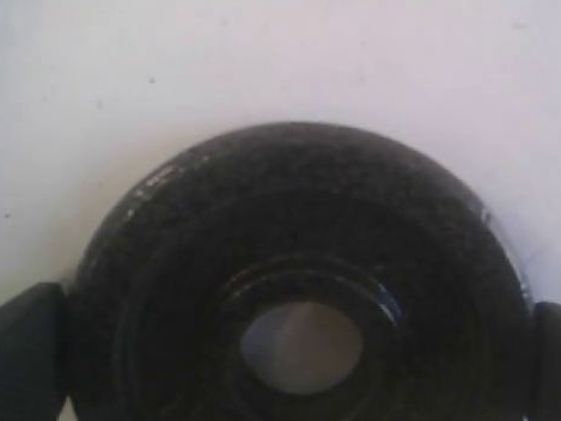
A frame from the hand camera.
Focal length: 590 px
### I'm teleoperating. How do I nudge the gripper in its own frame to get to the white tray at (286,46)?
Left 0.1 inches; up 2.5 inches; forward 0.3 inches

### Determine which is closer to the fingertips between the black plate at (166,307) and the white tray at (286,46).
The black plate

